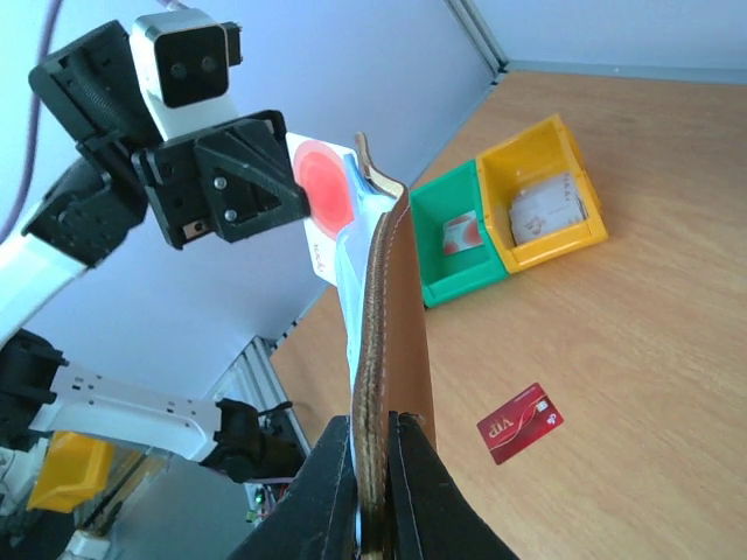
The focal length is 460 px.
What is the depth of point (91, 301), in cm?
76.2
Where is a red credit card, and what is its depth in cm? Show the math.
Position in the image: (530, 414)
Opposite edges: (486, 444), (550, 401)
Size in pixels = √((550 − 486)² + (444 − 401)²) = 77 px
Actual size ≈ 8.4 cm
Distance = focal length × actual size / size in pixels = 460 × 8.4 / 77 = 50.2 cm
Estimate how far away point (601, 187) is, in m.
0.577
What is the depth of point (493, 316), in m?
0.584
